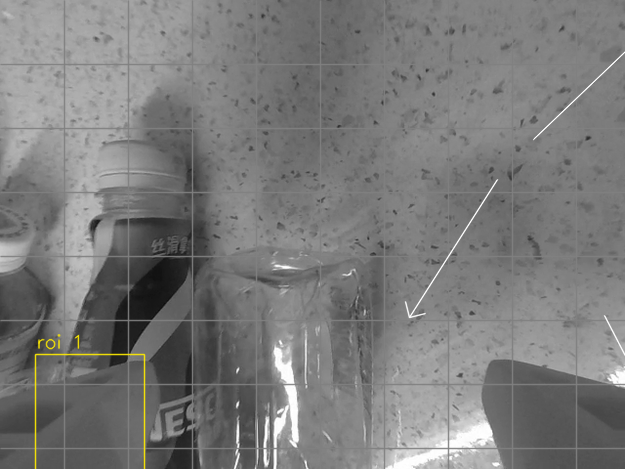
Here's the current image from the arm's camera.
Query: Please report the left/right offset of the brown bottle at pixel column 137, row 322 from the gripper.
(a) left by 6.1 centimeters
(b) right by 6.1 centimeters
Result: a
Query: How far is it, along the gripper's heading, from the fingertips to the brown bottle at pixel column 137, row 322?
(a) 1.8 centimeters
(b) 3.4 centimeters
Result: b
